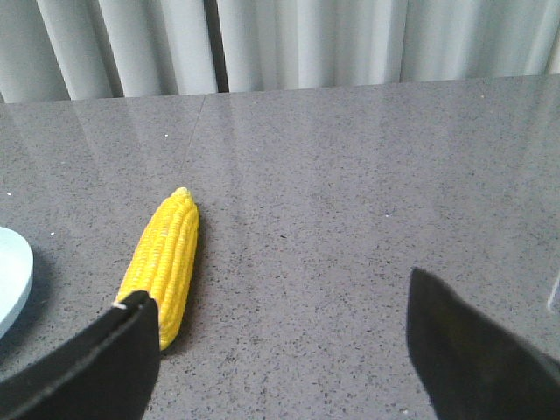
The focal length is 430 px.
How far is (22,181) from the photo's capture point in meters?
0.521

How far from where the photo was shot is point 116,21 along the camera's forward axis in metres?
0.643

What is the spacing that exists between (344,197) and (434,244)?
0.347 ft

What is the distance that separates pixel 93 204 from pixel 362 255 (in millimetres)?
295

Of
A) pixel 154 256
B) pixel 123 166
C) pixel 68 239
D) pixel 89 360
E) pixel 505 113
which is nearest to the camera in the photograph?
pixel 89 360

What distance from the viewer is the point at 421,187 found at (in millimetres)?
464

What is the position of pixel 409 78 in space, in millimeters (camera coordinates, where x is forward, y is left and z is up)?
(709, -216, 199)

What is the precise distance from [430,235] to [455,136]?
19.8 cm

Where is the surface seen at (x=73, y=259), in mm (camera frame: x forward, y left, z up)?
(406, 191, -56)

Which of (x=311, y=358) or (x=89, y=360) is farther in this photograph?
(x=311, y=358)

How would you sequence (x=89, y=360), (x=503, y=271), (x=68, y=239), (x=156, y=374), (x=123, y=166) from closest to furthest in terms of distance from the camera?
(x=89, y=360), (x=156, y=374), (x=503, y=271), (x=68, y=239), (x=123, y=166)

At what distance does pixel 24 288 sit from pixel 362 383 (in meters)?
0.272

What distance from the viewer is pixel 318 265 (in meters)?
0.381

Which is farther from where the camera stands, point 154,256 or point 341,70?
point 341,70

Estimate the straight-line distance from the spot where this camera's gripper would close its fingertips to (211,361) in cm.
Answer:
21.8

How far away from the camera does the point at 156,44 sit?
0.680 metres

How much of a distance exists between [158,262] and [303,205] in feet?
0.578

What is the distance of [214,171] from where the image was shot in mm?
515

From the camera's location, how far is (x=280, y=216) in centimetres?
43.9

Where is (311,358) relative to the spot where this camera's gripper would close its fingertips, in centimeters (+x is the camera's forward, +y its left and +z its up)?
(19.2, -2.1, -8.1)

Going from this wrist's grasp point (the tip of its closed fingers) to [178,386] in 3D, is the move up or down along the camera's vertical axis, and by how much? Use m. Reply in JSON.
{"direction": "down", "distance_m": 0.096}

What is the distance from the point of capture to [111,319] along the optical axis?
0.095m

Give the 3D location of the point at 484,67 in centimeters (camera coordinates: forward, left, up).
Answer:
(70.2, -33.4, 21.3)

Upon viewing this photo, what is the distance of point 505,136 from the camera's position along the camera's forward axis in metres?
0.537

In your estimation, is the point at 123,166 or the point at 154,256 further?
the point at 123,166

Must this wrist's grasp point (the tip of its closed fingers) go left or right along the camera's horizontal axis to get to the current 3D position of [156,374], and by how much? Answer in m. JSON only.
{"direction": "left", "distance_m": 0.034}

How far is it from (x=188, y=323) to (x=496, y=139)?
1.398 ft
